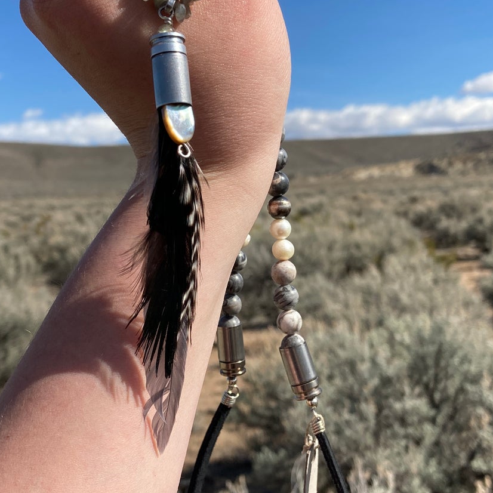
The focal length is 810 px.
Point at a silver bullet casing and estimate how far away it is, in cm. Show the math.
Position in the image: (172, 84)
Opposite edges: (165, 31), (181, 142)
Span in pixels = sqrt((181 - 165)^2 + (142 - 31)^2) = 112 px
Real span: about 3.6 cm
Depth = focal length * real span / span in pixels = 810 * 3.6 / 112 = 26.0 cm
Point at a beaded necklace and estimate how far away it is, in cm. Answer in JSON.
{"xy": [186, 230], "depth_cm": 27.0}
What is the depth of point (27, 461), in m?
0.25
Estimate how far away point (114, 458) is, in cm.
25.7
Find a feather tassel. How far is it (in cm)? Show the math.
Position in the image: (170, 276)
Opposite edges: (159, 449), (161, 108)
Span in pixels = sqrt((161 - 159)^2 + (449 - 108)^2) = 341 px
Real span: about 11.3 cm
Depth = focal length * real span / span in pixels = 810 * 11.3 / 341 = 26.8 cm
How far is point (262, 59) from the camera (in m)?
0.30
